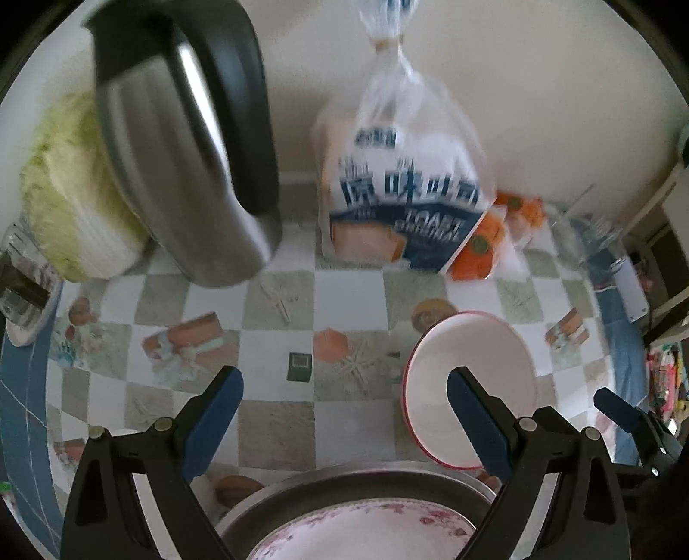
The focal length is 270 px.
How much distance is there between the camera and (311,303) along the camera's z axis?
24.3cm

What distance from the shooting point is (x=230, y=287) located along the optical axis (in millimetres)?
245

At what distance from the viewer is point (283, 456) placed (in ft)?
0.611

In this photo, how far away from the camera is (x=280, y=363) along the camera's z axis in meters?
0.218

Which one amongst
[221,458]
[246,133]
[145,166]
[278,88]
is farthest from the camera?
[278,88]

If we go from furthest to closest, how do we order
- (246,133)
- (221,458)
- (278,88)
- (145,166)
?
(278,88), (221,458), (145,166), (246,133)

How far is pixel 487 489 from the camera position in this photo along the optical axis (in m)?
0.129

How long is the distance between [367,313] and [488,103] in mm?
279

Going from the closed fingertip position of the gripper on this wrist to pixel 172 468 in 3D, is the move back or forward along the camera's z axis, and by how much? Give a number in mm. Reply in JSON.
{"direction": "back", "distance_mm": 83}

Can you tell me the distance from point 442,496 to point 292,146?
36.9 centimetres

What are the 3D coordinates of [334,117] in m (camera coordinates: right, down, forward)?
(-0.006, -0.126, 0.156)

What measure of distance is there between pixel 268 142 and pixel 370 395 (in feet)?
0.648

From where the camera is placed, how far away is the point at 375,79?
132 mm

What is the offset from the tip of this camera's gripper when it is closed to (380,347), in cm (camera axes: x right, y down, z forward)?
(3.3, 1.1, 9.9)

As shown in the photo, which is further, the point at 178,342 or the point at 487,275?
the point at 487,275

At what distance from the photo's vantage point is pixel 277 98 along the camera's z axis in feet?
0.703

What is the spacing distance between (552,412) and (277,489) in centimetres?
16.8

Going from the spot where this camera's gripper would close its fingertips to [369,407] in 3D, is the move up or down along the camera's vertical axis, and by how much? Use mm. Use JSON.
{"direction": "down", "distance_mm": 59}

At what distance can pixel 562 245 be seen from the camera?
0.935 feet

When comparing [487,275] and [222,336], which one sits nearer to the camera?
[222,336]

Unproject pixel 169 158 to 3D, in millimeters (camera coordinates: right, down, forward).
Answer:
(-107, -85, 121)

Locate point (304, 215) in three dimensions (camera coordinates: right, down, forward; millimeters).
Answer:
(-44, -90, 286)

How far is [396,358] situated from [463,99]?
0.943 feet

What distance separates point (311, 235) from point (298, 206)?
0.152ft

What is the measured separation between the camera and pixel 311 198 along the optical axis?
0.297m

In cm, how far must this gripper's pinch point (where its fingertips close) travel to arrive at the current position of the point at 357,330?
10.5

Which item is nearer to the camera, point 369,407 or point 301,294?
point 369,407
